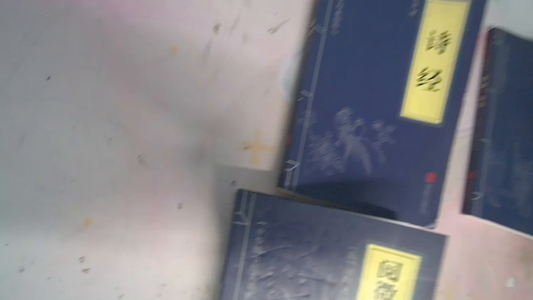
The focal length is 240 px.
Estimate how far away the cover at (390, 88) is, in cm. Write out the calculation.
Actual span ~ 12.6 cm
Edges: (303, 69), (460, 105)
Span in the image = sqrt((460 - 303)**2 + (105 - 69)**2) = 161 px
Depth = focal length * actual span / span in the image = 240 * 12.6 / 161 = 18.8 cm
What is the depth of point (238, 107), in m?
0.176
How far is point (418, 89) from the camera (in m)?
0.194
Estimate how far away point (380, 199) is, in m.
0.190
